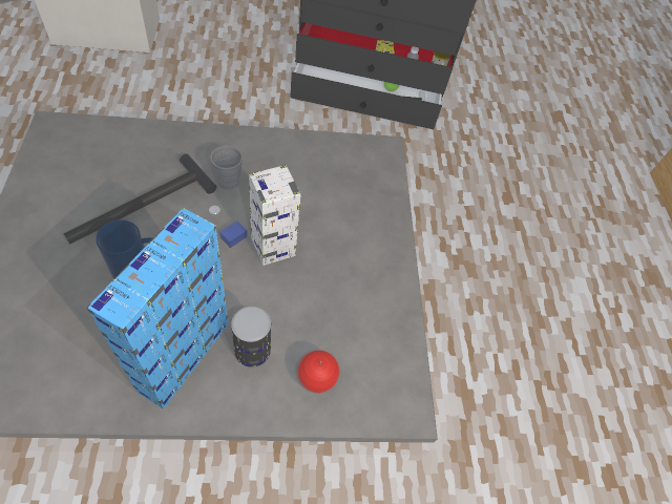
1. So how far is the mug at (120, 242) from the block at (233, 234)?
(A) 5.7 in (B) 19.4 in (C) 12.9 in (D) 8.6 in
(D)
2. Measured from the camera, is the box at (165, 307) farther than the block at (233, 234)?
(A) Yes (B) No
(B)
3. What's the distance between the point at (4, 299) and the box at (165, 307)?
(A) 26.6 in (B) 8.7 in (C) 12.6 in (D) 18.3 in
(D)
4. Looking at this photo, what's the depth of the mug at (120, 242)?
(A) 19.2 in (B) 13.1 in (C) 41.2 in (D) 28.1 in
(C)
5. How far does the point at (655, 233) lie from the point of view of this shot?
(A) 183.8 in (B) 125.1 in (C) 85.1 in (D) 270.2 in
(C)
